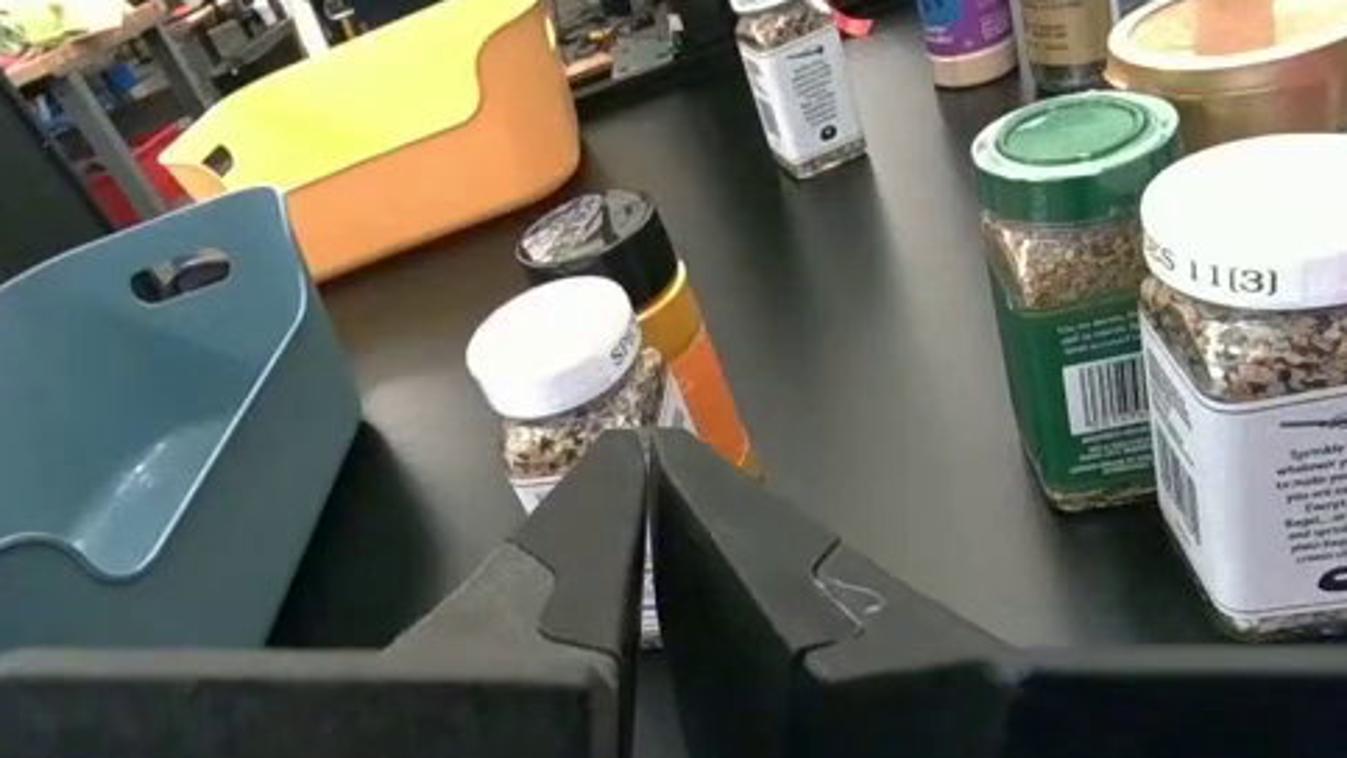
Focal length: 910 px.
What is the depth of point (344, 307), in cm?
58.4
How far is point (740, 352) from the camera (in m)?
0.38
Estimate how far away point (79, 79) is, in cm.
291.9
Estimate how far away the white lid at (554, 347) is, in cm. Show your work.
Real span: about 4.2 cm
Opposite edges: (482, 384), (631, 309)
Span in the image = sqrt((631 - 482)^2 + (384 - 309)^2) = 167 px
Distance from the camera = focal length * real span / span in the image = 910 * 4.2 / 167 = 22.9 cm
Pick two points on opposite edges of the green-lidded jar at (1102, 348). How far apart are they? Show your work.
Real span: about 11.1 cm
Opposite edges: (1068, 95), (1124, 501)
Span in the image = sqrt((1124 - 1068)^2 + (501 - 95)^2) = 410 px
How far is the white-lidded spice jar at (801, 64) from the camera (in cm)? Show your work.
Real span: about 4.7 cm
Opposite edges: (751, 79), (842, 53)
Span in the image = sqrt((842 - 751)^2 + (79 - 53)^2) = 95 px
Distance from the camera = focal length * real span / span in the image = 910 * 4.7 / 95 = 45.0 cm
